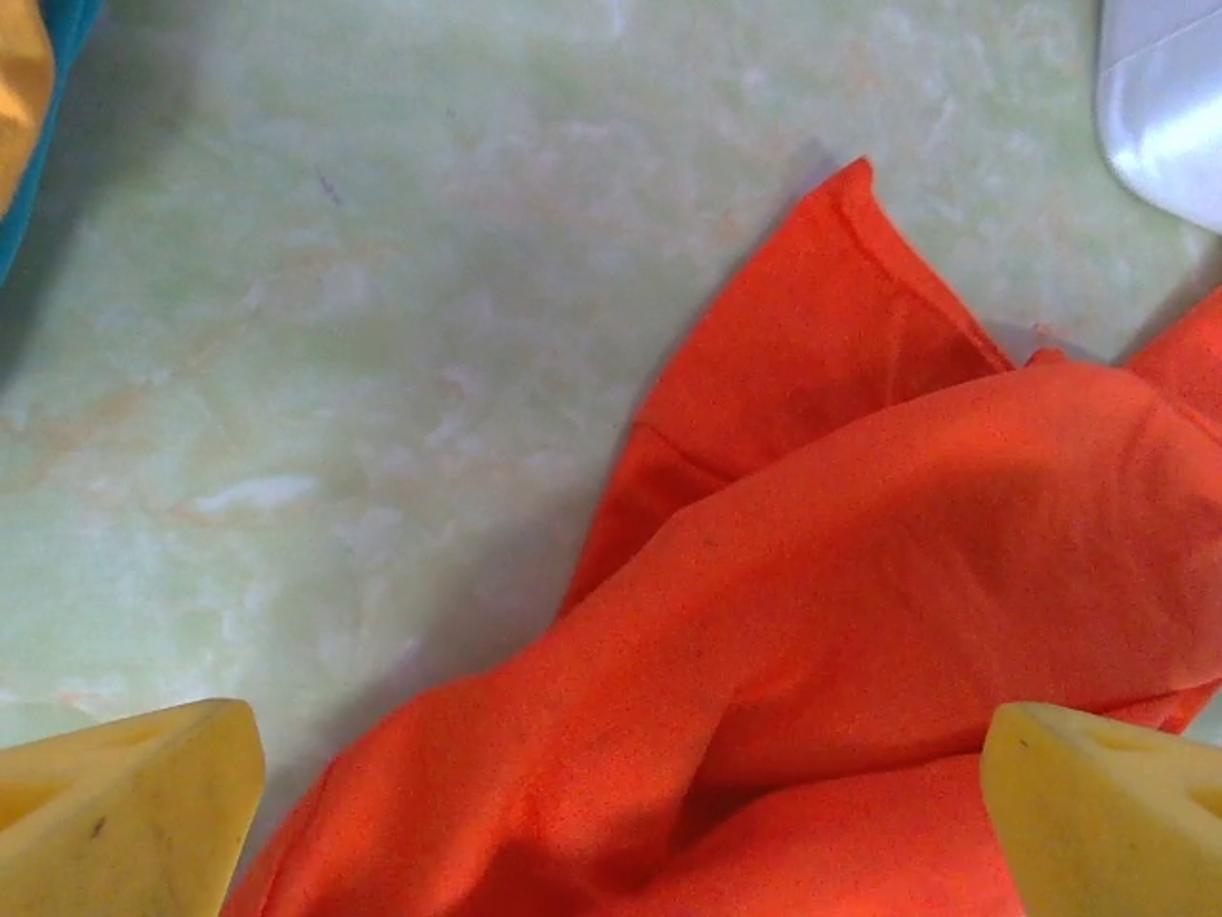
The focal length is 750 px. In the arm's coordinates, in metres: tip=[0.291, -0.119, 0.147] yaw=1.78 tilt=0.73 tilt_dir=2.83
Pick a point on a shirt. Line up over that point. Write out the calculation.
Shirt: pixel (860, 574)
Spot straight below the gripper: (434, 602)
Offset right in the image ≈ 0.131 m
Offset up in the image ≈ 0.009 m
Image right, in the arm's axes = (cos(yaw), sin(yaw)) = (cos(1.78), sin(1.78)) = (-0.208, 0.978)
Image up, in the arm's axes = (-sin(yaw), cos(yaw)) = (-0.978, -0.208)
Move = offset right · image right + offset up · image up = 0.131 · (-0.208, 0.978) + 0.009 · (-0.978, -0.208) = (-0.036, 0.126) m
Target = tip + move = (0.291, -0.119) + (-0.036, 0.126) = (0.255, 0.007) m
Distance to move = √((-0.036)² + 0.126²) = 0.131 m
Lined up before the move (within 0.02 m)? 0.131 ≥ 0.02, so no
